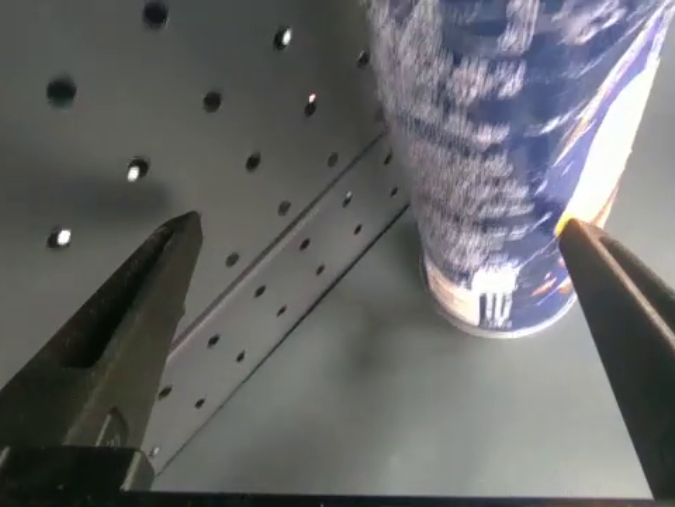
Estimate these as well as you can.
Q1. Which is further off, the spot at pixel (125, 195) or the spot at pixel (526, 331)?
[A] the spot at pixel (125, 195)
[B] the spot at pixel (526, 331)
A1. [B] the spot at pixel (526, 331)

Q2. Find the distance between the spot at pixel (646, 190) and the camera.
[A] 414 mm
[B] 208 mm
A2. [B] 208 mm

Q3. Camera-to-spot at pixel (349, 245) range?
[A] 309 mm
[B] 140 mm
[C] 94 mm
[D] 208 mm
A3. [D] 208 mm

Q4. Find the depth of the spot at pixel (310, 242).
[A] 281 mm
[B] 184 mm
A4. [B] 184 mm

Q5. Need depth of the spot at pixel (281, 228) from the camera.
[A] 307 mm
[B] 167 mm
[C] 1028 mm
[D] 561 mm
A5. [B] 167 mm

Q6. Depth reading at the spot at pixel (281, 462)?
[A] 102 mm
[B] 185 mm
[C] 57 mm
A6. [B] 185 mm

